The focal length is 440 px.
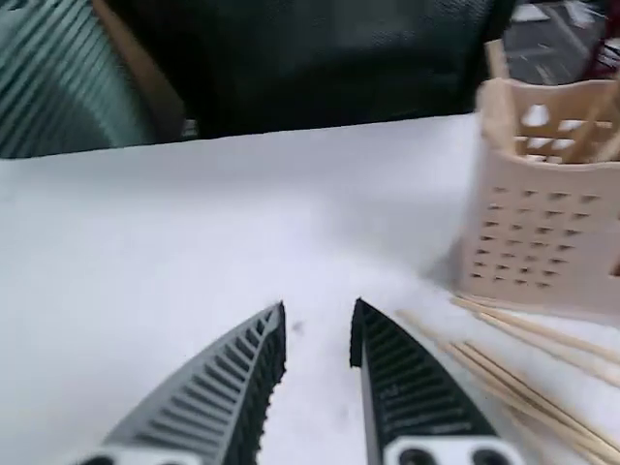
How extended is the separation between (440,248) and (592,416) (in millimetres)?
159

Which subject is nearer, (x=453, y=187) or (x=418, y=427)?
(x=418, y=427)

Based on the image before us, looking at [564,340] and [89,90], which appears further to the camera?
[89,90]

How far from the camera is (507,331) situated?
1.061ft

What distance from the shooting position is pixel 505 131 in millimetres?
245

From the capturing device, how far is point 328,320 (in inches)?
13.72

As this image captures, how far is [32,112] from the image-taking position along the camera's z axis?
715mm

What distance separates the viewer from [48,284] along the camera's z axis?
409mm

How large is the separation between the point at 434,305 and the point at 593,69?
1319mm

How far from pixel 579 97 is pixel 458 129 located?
197 mm

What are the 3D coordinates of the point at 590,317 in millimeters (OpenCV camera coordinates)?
(205, 61, 321)

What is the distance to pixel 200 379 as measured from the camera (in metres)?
0.097

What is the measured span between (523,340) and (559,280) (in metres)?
0.051

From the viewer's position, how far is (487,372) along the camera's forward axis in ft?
1.006

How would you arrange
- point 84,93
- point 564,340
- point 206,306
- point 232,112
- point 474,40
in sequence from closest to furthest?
1. point 564,340
2. point 206,306
3. point 474,40
4. point 232,112
5. point 84,93

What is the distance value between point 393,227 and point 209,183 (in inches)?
7.93

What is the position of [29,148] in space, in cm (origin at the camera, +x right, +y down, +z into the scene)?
(-45.4, -13.7, 71.1)

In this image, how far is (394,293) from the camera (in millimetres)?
356

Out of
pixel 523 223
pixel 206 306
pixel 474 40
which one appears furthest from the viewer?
pixel 474 40

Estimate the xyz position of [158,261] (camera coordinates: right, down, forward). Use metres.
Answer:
(-0.142, 0.026, 0.410)

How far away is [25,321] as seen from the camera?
0.385 m

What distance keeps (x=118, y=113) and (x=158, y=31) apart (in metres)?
0.445
